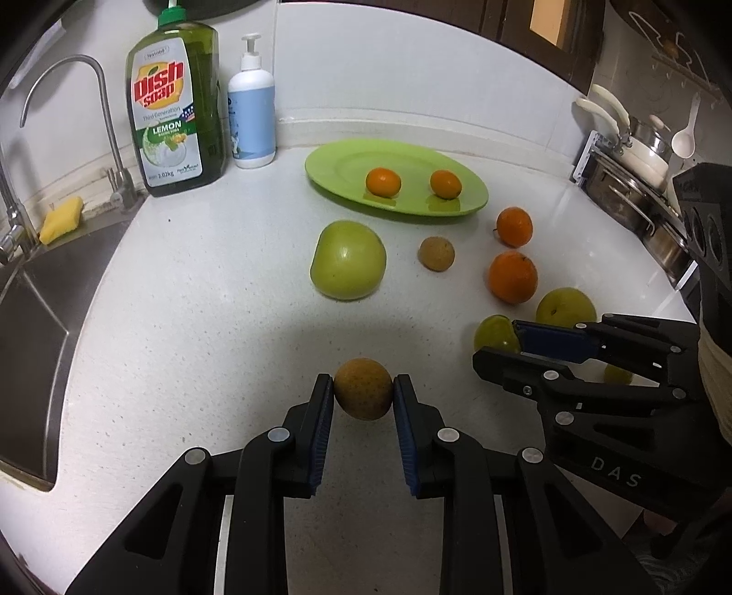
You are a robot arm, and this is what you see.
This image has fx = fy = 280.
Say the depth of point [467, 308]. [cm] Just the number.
19.4
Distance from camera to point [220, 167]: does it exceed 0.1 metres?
yep
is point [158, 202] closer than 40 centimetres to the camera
yep
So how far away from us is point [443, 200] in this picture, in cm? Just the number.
28.4
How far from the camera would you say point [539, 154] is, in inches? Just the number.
18.5
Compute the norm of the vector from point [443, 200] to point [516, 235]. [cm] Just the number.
9.0
